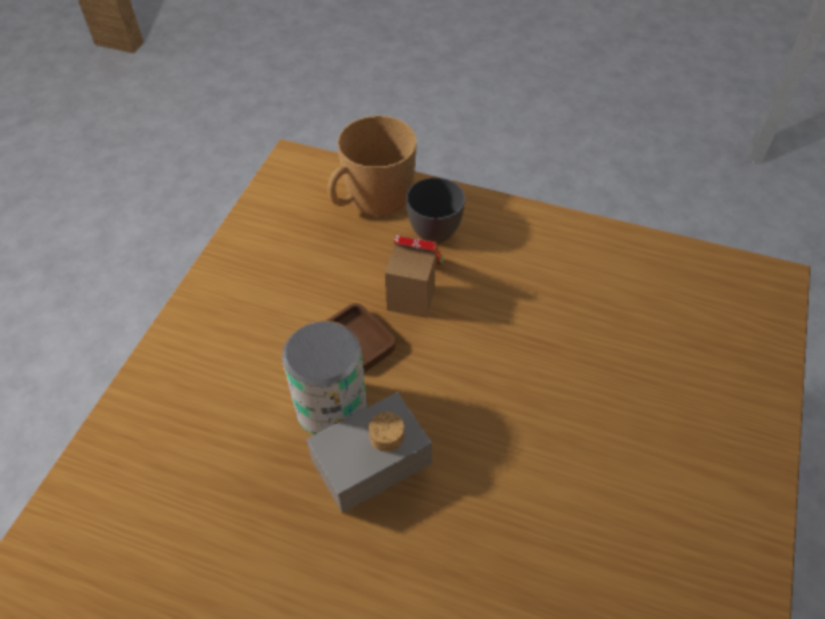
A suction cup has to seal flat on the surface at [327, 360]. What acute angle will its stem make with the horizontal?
approx. 90 deg

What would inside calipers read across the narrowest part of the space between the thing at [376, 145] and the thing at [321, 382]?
approx. 23.3 centimeters

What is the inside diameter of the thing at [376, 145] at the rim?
approx. 9.3 centimeters

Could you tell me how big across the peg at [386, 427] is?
approx. 3.3 centimeters

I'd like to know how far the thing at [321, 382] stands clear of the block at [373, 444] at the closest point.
approx. 0.5 centimeters

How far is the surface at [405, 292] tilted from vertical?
approx. 0 deg

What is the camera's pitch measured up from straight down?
approx. 37 deg

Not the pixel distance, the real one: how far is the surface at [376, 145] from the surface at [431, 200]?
approx. 10.9 centimeters

